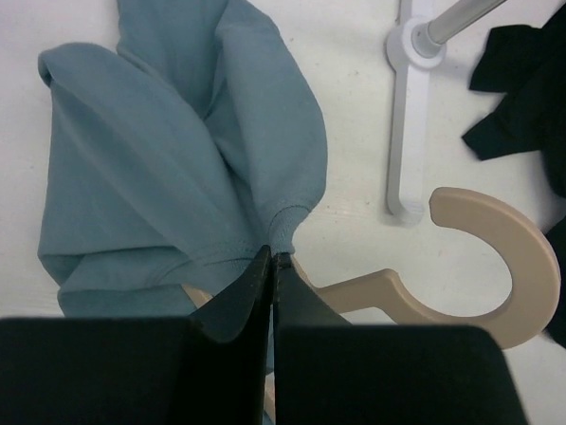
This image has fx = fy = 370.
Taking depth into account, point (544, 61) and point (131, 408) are 51.7 cm apart.
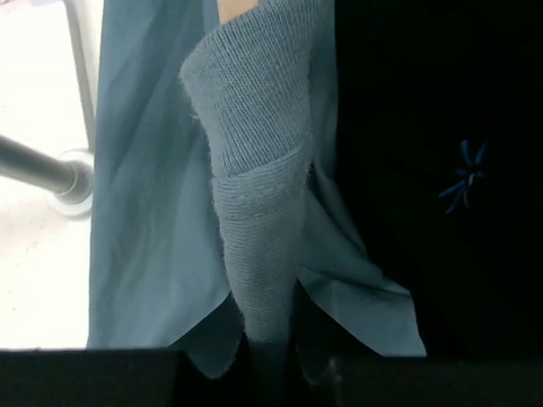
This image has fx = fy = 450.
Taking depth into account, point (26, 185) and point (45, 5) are 16.3 cm apart.
